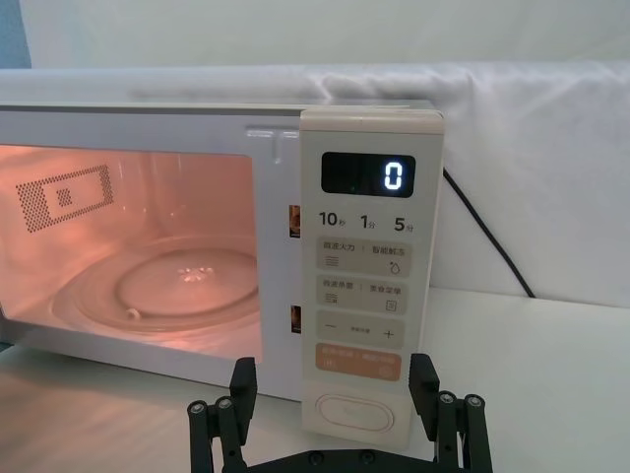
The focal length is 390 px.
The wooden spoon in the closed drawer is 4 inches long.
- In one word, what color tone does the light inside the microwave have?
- Orange
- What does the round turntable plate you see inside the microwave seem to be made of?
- It seems to be made of clear glass.
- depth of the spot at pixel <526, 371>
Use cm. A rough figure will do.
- About 39 cm
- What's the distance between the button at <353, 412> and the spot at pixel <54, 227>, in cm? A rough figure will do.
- About 39 cm
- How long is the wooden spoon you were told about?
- The wooden spoon is 4 inches long.
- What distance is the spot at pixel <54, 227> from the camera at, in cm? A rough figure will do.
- About 44 cm
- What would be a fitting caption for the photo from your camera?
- A gripper reaches toward the control panel of an open, lit microwave on a white surface.
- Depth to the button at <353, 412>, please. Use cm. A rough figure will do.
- About 28 cm
